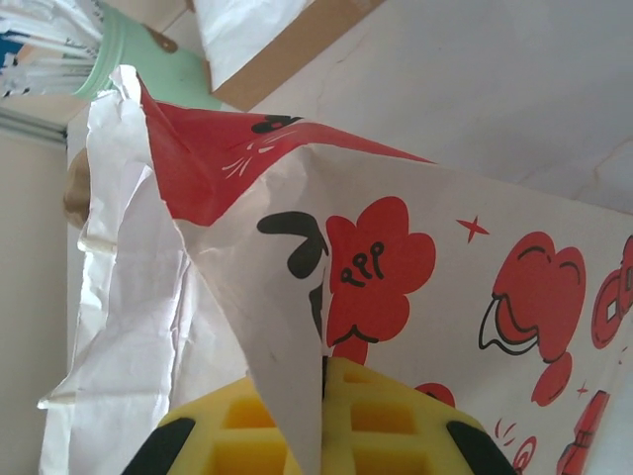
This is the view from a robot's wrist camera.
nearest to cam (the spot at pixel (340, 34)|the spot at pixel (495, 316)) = The spot at pixel (495, 316).
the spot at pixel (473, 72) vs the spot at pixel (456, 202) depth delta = 18 cm.
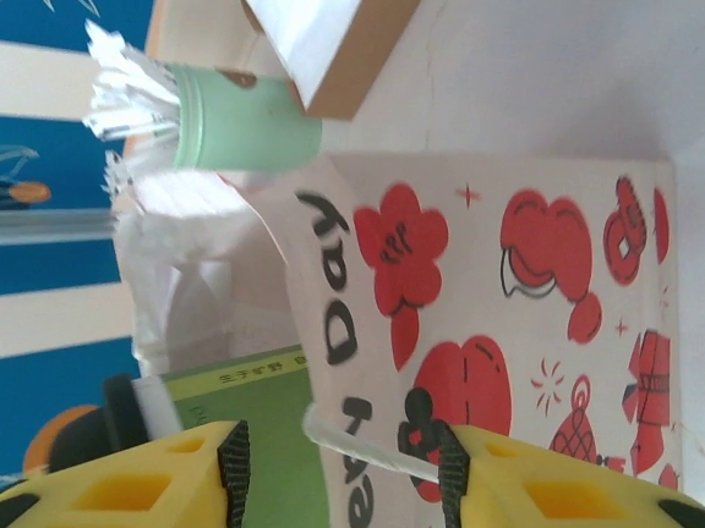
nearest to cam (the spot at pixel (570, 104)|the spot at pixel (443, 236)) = The spot at pixel (443, 236).
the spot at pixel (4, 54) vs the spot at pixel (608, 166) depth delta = 35 cm.
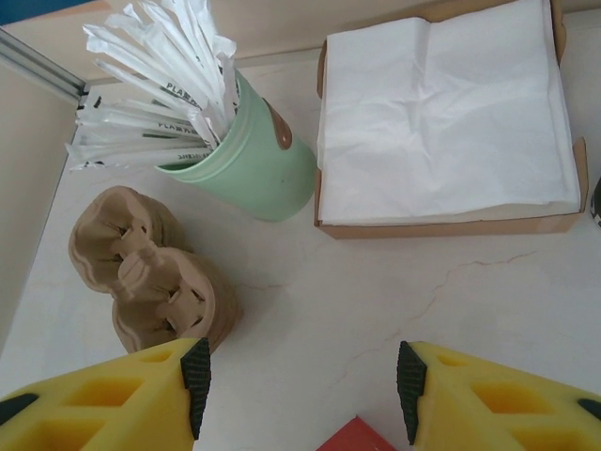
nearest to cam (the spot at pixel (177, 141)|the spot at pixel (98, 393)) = The spot at pixel (98, 393).
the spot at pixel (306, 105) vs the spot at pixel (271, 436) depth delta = 8 cm.
